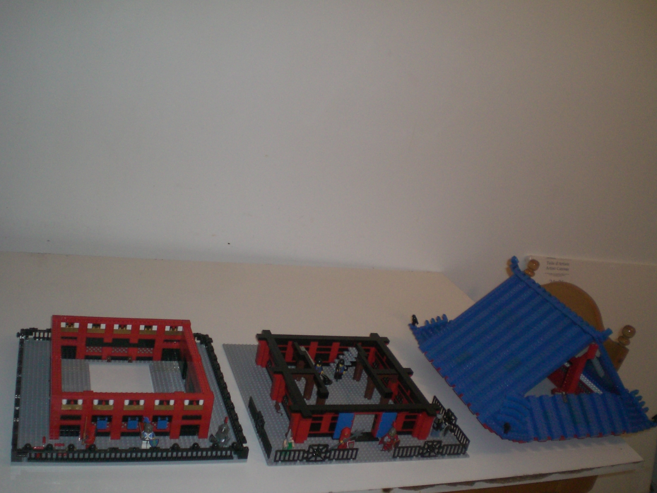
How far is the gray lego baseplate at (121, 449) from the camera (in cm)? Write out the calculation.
Edge pixels: (14, 395), (230, 395)
Real span ≈ 37.3 cm
Span in the image = 230 - 14 = 216 px
Focal length ≈ 720 px
Distance from the camera = focal length × real span / span in the image = 720 × 37.3 / 216 = 124.3 cm
